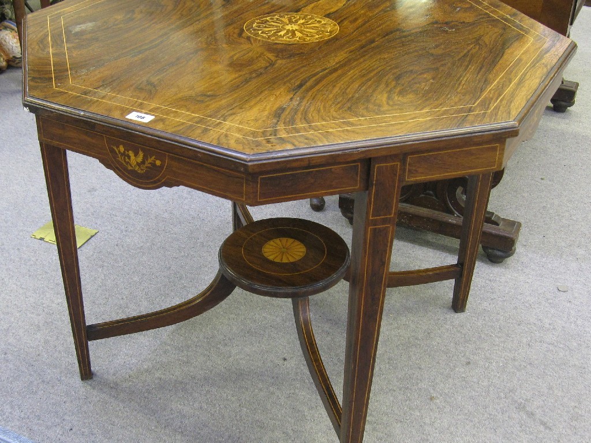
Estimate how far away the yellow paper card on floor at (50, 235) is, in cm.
218.6
